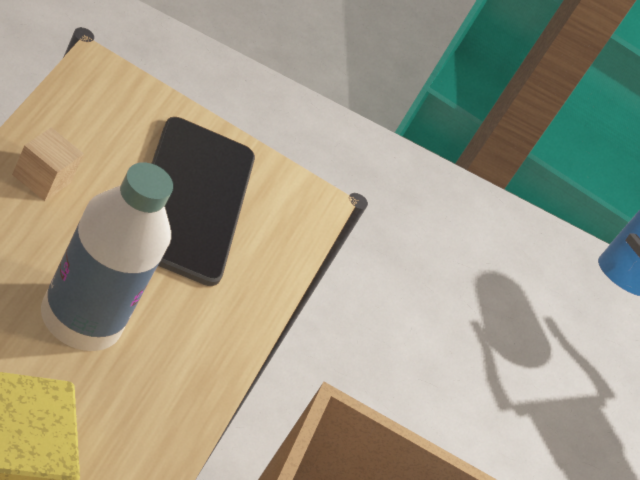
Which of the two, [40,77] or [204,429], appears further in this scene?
[40,77]

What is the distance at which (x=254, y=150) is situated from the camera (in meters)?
1.362

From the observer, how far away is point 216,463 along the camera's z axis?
167.9 centimetres

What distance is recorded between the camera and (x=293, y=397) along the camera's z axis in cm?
177.3

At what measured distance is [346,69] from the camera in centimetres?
333.6

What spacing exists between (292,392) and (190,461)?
0.641m

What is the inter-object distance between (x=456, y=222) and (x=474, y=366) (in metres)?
0.214

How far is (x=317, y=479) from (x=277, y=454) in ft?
0.148

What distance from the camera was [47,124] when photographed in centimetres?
128.9

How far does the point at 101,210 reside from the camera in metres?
1.102

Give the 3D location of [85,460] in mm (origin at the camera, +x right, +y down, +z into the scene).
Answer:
(-146, 137, 1106)

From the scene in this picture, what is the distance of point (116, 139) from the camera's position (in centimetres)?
130.8

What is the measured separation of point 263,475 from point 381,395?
293 millimetres

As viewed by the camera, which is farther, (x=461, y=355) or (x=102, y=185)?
(x=461, y=355)

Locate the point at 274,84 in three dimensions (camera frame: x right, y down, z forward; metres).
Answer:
(-0.053, -0.182, 2.086)

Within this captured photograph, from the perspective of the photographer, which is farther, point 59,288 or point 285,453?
point 285,453

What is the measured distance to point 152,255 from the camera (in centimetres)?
110.9
